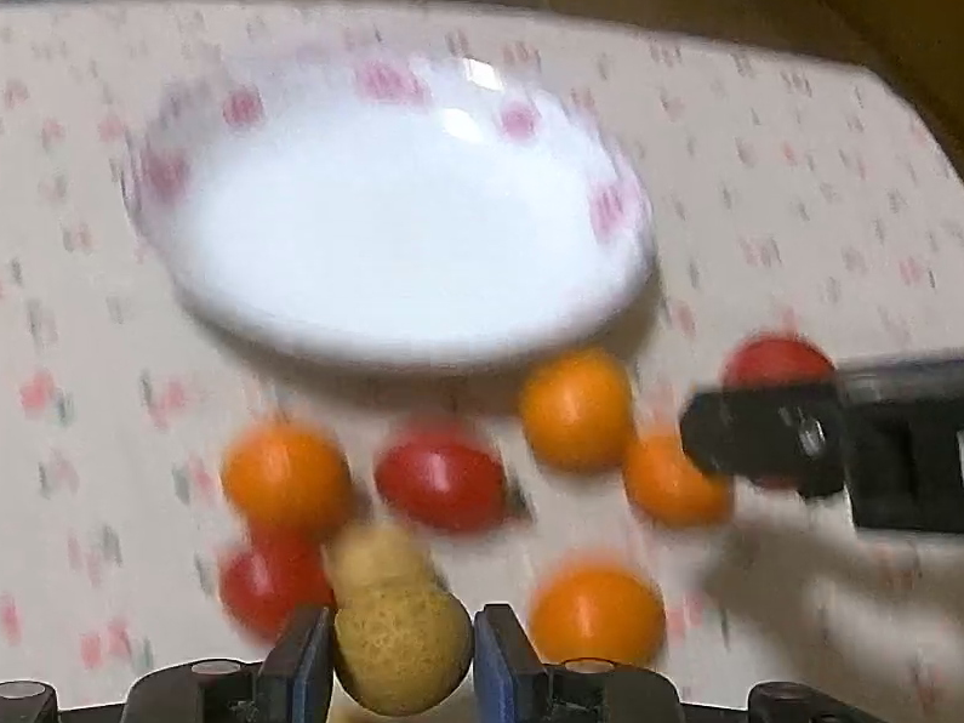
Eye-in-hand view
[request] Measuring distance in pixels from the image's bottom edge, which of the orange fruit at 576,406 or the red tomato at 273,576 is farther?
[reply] the orange fruit
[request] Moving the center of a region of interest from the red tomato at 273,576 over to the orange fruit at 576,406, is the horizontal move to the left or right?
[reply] right
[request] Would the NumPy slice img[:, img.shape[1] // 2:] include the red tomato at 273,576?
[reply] no
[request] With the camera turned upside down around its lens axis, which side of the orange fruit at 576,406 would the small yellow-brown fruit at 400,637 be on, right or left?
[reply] right
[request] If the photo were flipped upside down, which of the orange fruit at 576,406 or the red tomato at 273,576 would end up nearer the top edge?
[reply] the red tomato
